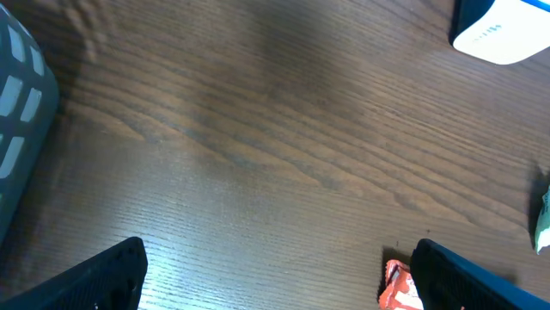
1. Does the white barcode scanner lie left or right of the jaws?
Right
2. What's the depth to the white barcode scanner?
About 0.278 meters
